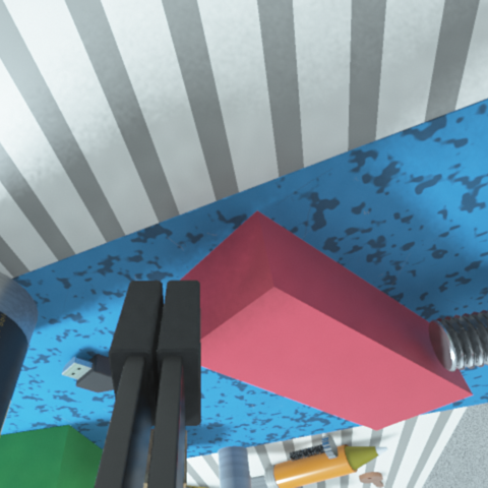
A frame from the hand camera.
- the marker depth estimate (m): 0.285
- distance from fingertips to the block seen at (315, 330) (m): 0.048
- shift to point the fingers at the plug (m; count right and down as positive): [-0.042, +0.071]
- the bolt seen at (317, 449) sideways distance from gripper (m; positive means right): +0.093
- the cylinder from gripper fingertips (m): 0.218
